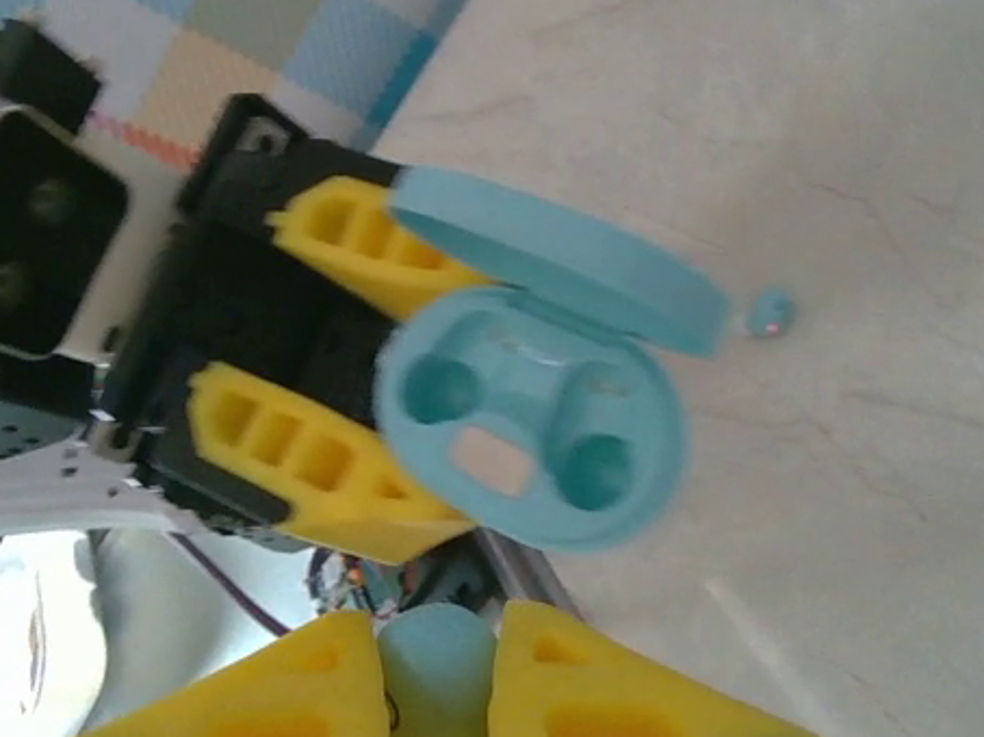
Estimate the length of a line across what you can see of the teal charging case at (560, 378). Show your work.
Physical size ≈ 5.5 cm
Edges: (399, 332), (684, 413)
Size in the image = sqrt((684 - 399)^2 + (413 - 332)^2) = 296 px
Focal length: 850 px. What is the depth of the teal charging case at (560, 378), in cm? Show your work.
Distance = focal length * physical size / size in the image = 850 * 5.5 / 296 = 15.8 cm
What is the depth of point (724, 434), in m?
0.394
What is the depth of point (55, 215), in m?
0.161
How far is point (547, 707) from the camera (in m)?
0.069
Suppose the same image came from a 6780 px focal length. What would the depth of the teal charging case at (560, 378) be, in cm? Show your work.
Distance = focal length * physical size / size in the image = 6780 * 5.5 / 296 = 126.0 cm
